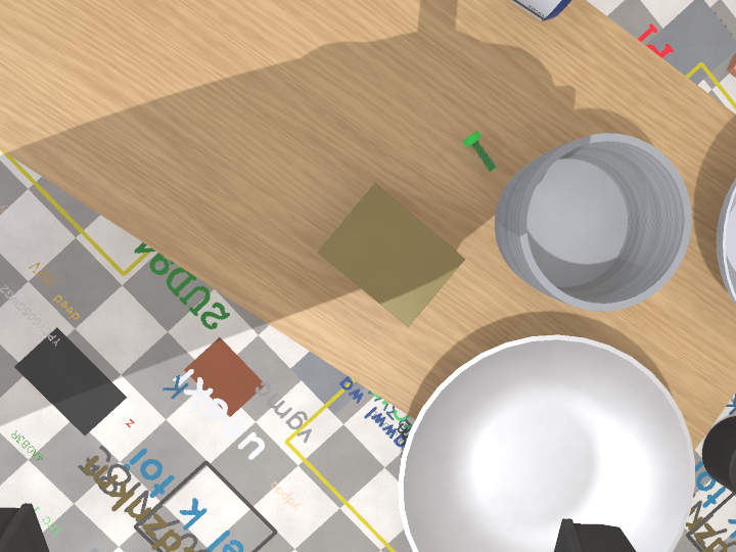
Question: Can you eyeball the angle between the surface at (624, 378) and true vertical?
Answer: Approx. 45 deg.

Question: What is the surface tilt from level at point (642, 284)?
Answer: Approx. 89 deg.

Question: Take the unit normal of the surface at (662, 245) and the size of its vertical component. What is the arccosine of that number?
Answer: Approx. 89 deg.

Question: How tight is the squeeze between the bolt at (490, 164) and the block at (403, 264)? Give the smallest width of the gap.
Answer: Approx. 5.3 centimetres.

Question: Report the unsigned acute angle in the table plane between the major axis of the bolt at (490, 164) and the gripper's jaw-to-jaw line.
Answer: Approx. 53 deg.

